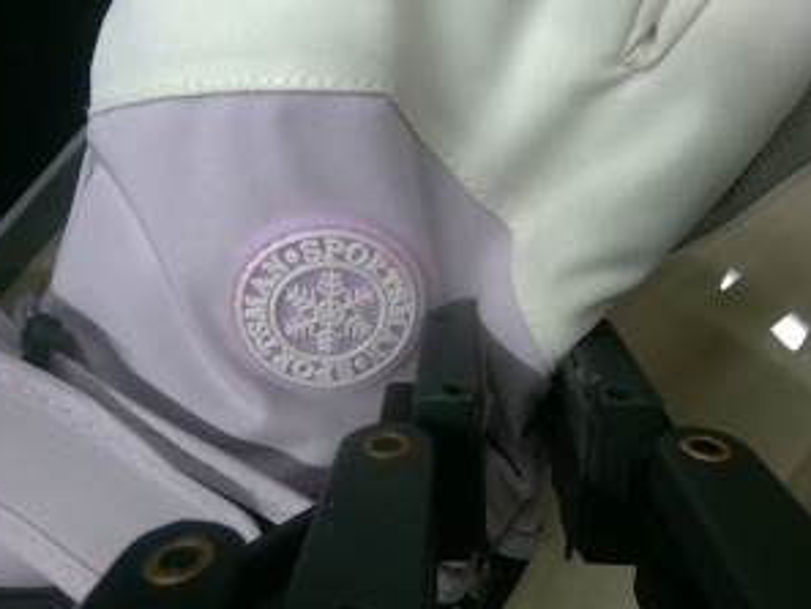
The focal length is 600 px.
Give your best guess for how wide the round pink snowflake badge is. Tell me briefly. Probably around 2.8 cm.
